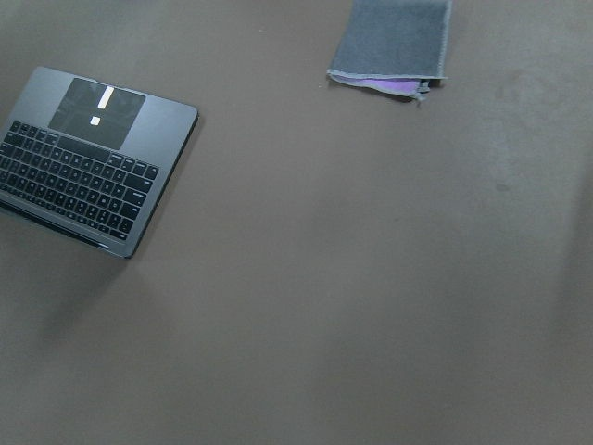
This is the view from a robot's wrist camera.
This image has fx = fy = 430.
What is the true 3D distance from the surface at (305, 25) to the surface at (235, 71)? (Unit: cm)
11.0 cm.
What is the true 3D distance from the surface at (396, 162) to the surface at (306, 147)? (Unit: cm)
10.8 cm.
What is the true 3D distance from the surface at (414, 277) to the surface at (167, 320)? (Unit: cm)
28.1 cm.
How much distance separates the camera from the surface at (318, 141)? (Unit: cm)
51.2 cm.
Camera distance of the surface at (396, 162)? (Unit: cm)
48.1 cm.
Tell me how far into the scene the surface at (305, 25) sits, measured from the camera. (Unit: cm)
56.5 cm.
